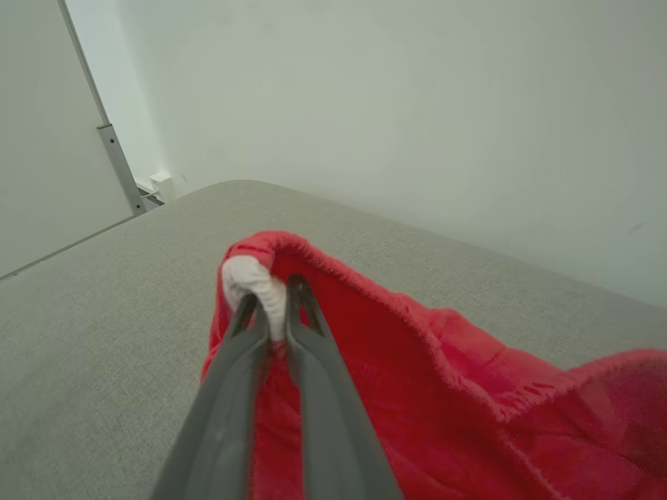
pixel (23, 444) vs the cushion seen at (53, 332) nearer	pixel (23, 444)
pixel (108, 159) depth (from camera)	95.0 cm
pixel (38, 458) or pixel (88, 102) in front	pixel (38, 458)
